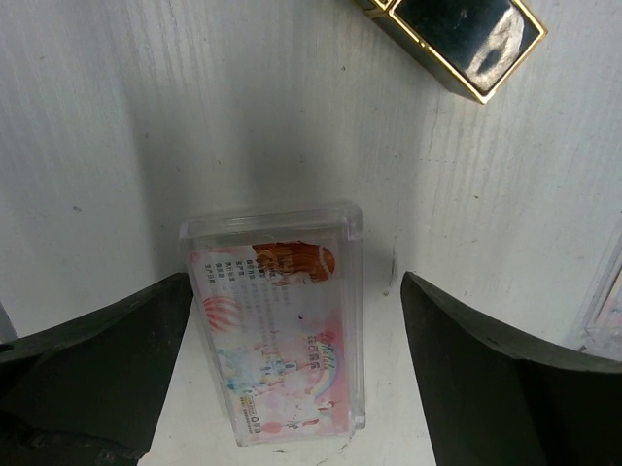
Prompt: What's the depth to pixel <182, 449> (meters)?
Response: 0.20 meters.

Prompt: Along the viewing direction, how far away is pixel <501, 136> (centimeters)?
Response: 13 centimeters.

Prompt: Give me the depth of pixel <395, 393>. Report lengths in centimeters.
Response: 19 centimeters.

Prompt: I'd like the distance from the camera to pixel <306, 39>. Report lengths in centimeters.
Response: 11 centimeters.

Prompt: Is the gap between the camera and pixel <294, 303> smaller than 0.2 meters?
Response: Yes.

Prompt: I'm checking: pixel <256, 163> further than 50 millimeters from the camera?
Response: Yes.

